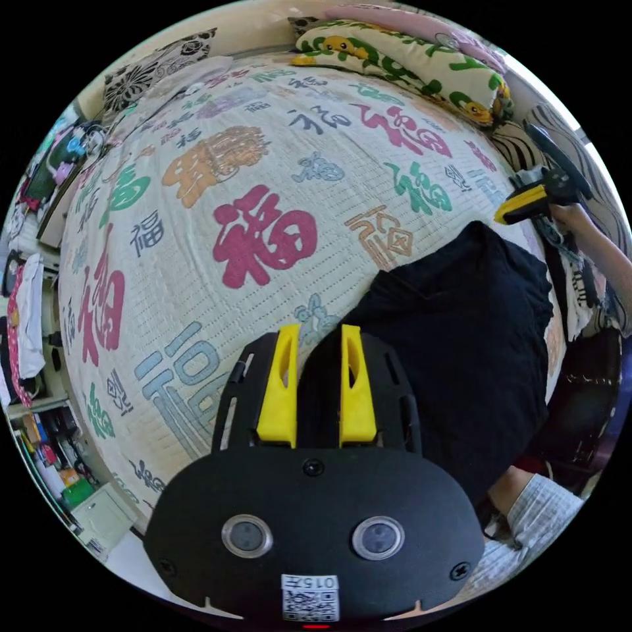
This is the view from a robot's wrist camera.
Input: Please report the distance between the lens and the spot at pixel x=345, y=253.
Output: 182 mm
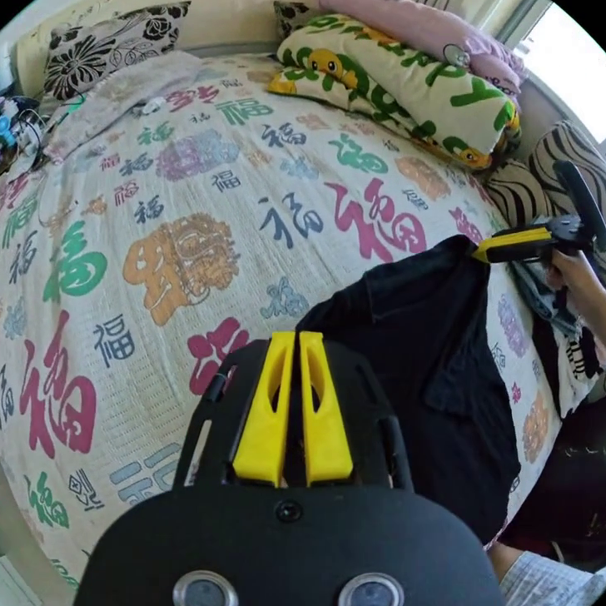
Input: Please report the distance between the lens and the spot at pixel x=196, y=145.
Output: 402 mm
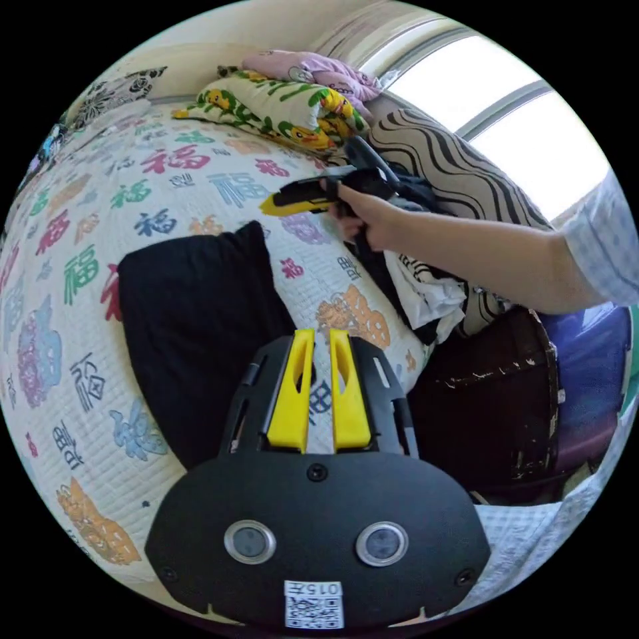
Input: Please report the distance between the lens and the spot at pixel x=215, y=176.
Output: 313 mm
